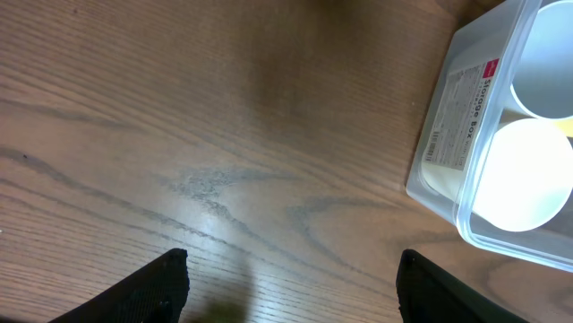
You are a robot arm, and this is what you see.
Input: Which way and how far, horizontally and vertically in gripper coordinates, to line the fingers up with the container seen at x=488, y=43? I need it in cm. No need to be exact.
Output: Right by 15 cm; up by 6 cm
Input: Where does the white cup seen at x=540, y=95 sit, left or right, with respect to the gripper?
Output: Right
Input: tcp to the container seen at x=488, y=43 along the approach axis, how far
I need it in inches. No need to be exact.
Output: 6 in
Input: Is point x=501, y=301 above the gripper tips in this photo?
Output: No
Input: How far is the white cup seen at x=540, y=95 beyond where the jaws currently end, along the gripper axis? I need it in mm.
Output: 144 mm
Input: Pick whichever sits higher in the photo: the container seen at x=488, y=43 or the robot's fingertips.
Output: The container seen at x=488, y=43
